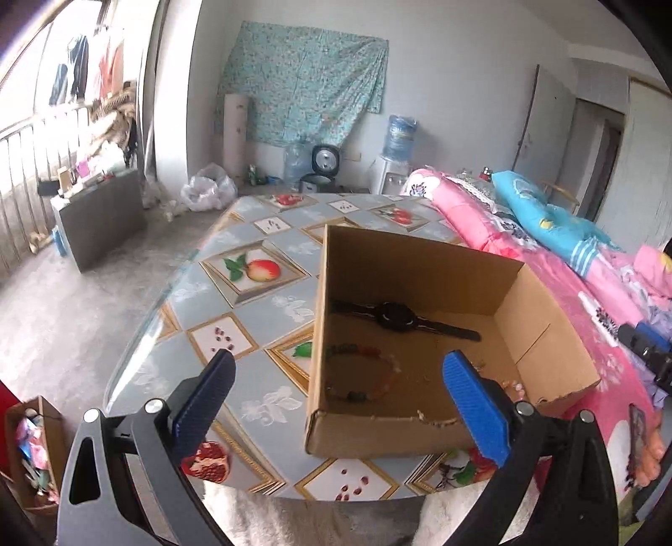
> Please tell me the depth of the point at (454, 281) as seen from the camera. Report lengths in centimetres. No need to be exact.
The point at (454, 281) sits about 33 centimetres away.
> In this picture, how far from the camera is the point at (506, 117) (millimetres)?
I'd estimate 1747 millimetres.
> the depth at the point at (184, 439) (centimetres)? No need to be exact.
Close to 6 centimetres.
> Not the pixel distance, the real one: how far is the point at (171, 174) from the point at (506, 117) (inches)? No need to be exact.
~118 inches
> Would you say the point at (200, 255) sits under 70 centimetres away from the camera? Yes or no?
Yes.
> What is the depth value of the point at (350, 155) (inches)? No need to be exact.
Around 80 inches.
